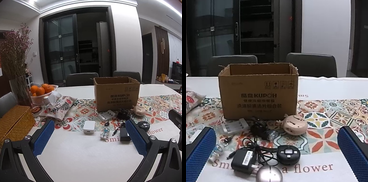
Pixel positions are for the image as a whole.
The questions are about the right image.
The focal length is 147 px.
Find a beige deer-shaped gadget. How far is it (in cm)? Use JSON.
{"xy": [294, 124], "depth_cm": 38.3}
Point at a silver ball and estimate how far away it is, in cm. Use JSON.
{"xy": [269, 179], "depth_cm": 22.9}
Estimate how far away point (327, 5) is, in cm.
139.1
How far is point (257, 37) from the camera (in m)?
3.415
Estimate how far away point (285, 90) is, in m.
0.409
